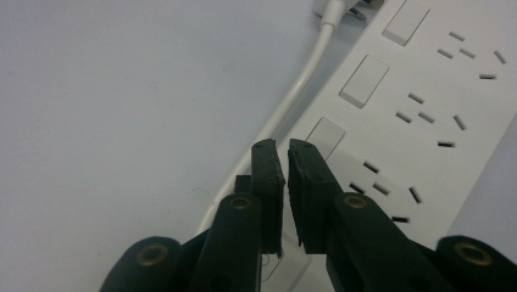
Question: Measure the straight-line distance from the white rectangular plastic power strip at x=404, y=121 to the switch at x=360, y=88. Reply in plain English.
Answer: 1.1 in

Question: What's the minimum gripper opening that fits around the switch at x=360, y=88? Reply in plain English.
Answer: I'd say 0.5 in.

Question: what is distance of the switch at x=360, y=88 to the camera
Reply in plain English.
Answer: 5.3 in or so.

